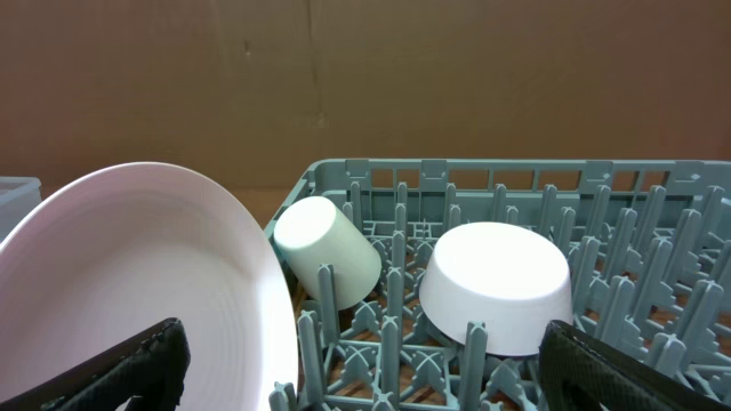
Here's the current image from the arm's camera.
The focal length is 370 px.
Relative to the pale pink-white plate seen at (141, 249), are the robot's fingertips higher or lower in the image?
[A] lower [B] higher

[A] lower

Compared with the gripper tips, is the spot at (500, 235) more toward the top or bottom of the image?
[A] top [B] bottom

[A] top

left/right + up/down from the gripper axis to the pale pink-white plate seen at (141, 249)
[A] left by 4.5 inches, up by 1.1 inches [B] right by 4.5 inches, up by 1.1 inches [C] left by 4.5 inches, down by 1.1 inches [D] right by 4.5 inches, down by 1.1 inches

[C] left by 4.5 inches, down by 1.1 inches

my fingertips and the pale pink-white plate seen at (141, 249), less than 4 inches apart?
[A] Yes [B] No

[B] No

